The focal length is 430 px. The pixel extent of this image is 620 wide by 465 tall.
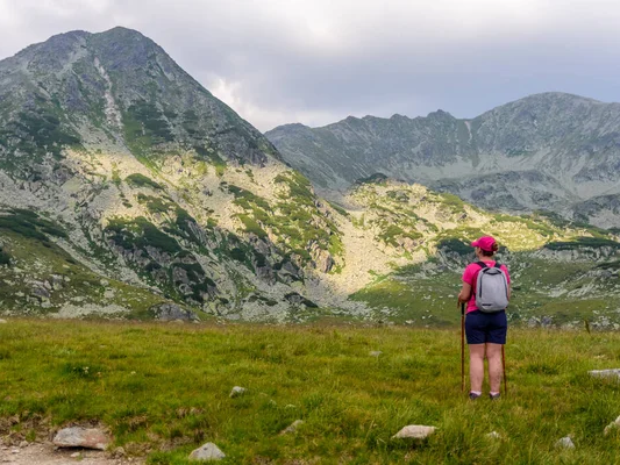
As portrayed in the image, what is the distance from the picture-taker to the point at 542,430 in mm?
7518

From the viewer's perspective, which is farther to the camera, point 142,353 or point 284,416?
point 142,353

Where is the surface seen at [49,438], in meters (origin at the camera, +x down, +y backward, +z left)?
(4.50, -9.47, 5.67)

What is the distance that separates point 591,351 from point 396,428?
11.3 metres

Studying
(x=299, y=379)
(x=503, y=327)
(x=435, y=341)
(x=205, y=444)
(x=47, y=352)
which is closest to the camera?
(x=205, y=444)

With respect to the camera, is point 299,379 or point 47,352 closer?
point 299,379

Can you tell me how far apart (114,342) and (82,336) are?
8.28ft

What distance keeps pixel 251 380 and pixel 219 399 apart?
4.93 ft

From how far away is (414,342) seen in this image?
1803 cm

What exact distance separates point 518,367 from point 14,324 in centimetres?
2327

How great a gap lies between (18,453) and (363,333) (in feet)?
50.9

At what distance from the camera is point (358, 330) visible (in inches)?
909

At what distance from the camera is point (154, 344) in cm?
1678

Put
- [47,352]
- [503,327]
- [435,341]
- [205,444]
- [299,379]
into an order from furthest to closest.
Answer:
[435,341]
[47,352]
[299,379]
[503,327]
[205,444]

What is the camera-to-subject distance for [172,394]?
10.6 m

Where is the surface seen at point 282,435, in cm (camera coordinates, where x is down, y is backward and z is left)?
(376, -795, 51)

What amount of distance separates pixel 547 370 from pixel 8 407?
14144 mm

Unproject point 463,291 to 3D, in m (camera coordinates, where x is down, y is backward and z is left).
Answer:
(1.36, -9.83, -3.54)

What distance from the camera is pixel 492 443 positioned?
21.4 feet

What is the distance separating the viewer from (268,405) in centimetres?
931

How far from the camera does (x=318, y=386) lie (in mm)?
10642

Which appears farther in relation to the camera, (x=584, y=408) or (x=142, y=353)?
(x=142, y=353)

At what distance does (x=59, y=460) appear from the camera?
27.7ft
